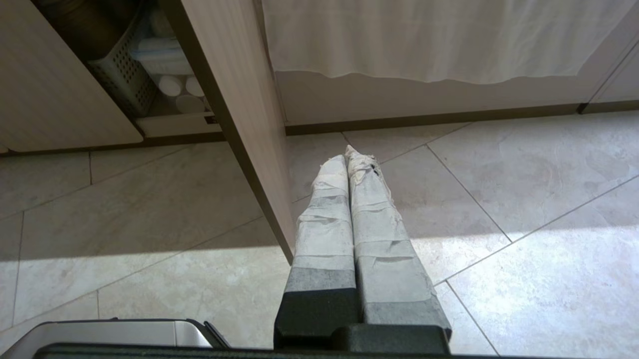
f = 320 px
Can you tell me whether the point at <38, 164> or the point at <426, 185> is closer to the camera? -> the point at <426, 185>
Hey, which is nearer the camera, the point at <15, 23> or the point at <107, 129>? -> the point at <15, 23>
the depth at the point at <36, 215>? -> 90.1 cm
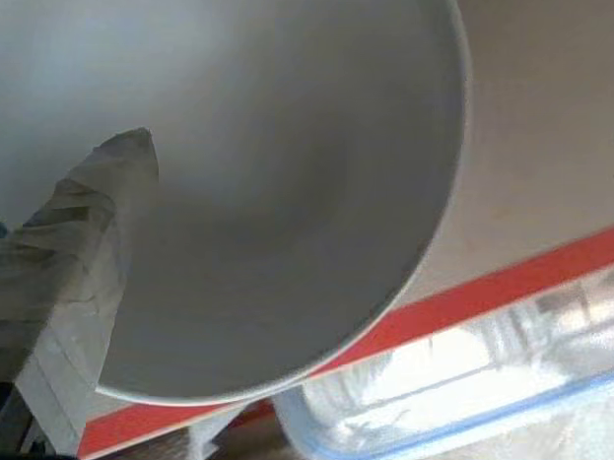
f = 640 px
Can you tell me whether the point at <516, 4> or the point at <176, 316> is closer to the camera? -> the point at <176, 316>
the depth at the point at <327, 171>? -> 16.7 cm
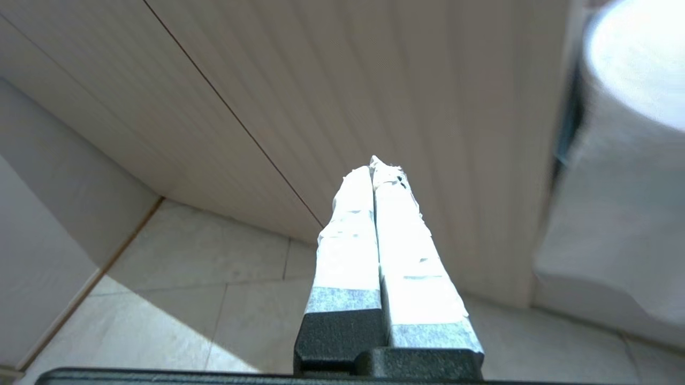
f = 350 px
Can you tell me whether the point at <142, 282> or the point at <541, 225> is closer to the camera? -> the point at <541, 225>
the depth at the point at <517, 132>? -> 33.0 cm
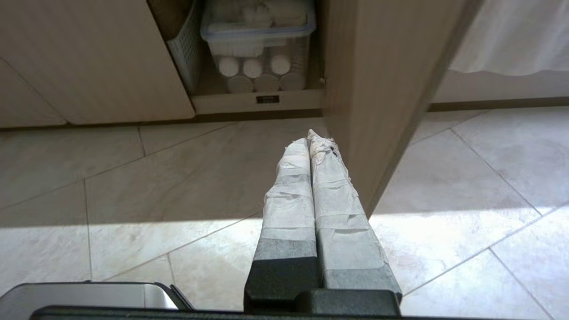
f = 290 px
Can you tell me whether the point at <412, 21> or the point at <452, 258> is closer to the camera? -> the point at <412, 21>
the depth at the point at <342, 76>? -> 58.6 cm
